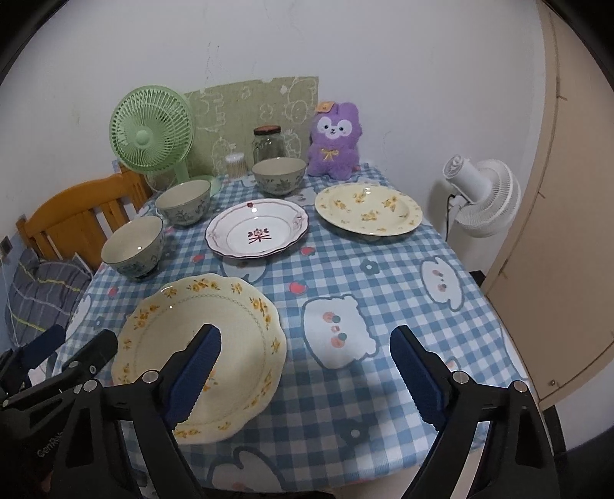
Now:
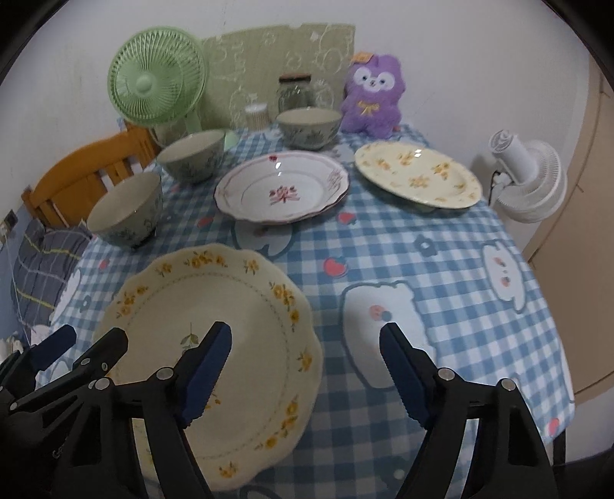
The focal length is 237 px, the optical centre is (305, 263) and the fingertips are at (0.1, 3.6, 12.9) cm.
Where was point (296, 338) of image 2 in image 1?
[269, 333]
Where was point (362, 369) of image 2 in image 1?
[319, 356]
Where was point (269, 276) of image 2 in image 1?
[250, 294]
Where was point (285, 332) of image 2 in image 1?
[261, 330]
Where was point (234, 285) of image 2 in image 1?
[224, 302]
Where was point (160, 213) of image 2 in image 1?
[162, 251]
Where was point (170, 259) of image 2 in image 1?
[175, 285]
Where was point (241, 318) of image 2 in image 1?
[230, 324]
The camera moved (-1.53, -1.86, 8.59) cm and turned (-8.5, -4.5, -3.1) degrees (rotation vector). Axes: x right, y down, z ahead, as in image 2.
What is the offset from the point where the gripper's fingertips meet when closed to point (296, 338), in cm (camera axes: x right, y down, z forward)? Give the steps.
In image 1: (269, 333)
Lens distortion: small
With the camera's turn undone = (269, 333) rotated by (8.5, 4.5, 3.1) degrees = (286, 294)
Parallax in y = 294 - 338 = -44 px
Pixels from centre = 294 - 263 = 31 px
Depth = (focal length · move down - pixels from centre · move ahead) / parallax = (237 · (-1.86) - 31 · 8.59) / (-44) = (-440.82 - 266.29) / (-44) = -707.11 / (-44) = 16.1 cm
Right of the camera ≈ -0.6 cm
Down from the camera ≈ 5.3 cm
Offset = (right, down, depth) - fingertips = (-0.6, 5.3, 16.1) - (0.1, 3.6, 12.9) = (-0.7, 1.7, 3.2) cm
Between the fingers? no
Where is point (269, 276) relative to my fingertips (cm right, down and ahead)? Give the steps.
In image 1: (250, 294)
Lens distortion: small
With the camera's turn undone = (250, 294) rotated by (8.5, 4.5, 3.1) degrees = (269, 256)
Parallax in y = 256 - 276 = -20 px
Pixels from centre = 256 - 263 = -7 px
Depth = (focal length · move down - pixels from centre · move ahead) / parallax = (237 · (-1.86) - (-7) · 8.59) / (-20) = (-440.82 - (-60.13)) / (-20) = -380.69 / (-20) = 19.0 cm
Right of the camera = (x - centre x) · depth / focal length = (269 - 305) · 19.0 / 237 = -2.9 cm
Down from the camera = (y - centre y) · depth / focal length = (276 - 263) · 19.0 / 237 = 1.0 cm
Offset = (right, down, depth) - fingertips = (-2.9, 1.0, 19.0) - (0.1, 3.6, 12.9) = (-3.0, -2.6, 6.1) cm
Between the fingers? no
